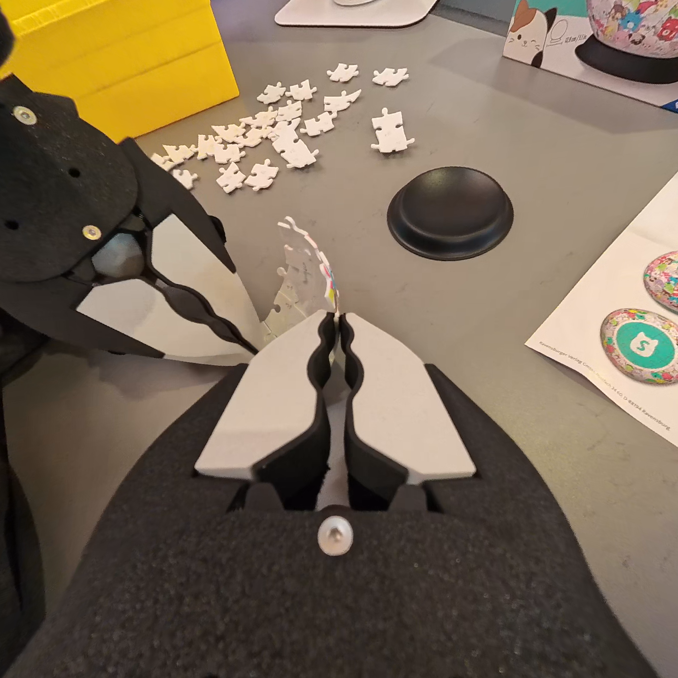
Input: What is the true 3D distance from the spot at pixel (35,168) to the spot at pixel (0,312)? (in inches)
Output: 7.4 inches
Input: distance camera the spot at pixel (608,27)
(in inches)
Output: 8.9 inches
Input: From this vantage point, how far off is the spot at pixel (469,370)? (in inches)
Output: 6.7 inches
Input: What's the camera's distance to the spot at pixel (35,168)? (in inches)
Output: 4.3 inches
